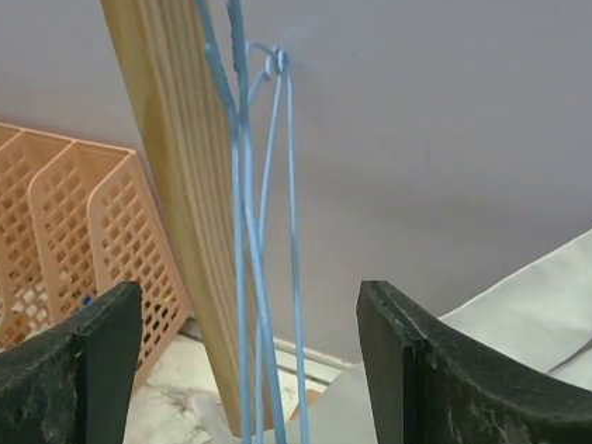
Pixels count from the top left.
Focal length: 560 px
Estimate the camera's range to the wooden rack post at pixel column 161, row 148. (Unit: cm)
About 23.7cm

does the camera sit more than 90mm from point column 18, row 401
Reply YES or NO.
NO

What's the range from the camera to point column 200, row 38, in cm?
About 22.6cm

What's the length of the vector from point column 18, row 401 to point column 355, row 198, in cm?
About 43.8cm

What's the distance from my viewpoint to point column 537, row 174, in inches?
About 16.0in

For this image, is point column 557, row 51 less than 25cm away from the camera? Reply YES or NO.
NO

